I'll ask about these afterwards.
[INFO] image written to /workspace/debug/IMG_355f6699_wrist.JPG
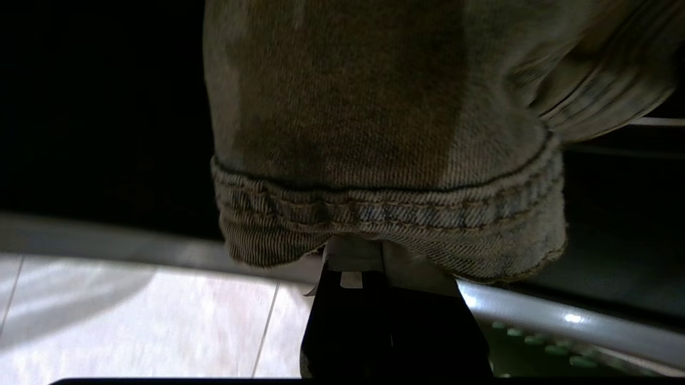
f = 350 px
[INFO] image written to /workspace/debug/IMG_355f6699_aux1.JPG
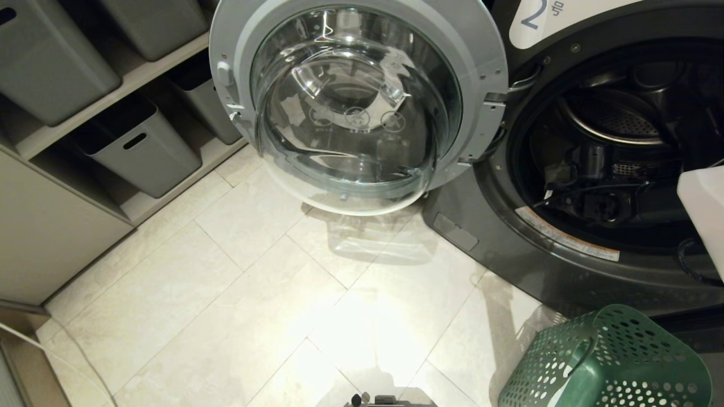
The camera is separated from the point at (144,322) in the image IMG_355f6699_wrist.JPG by 48.7 centimetres.
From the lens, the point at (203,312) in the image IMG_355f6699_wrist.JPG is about 50.5 centimetres away.
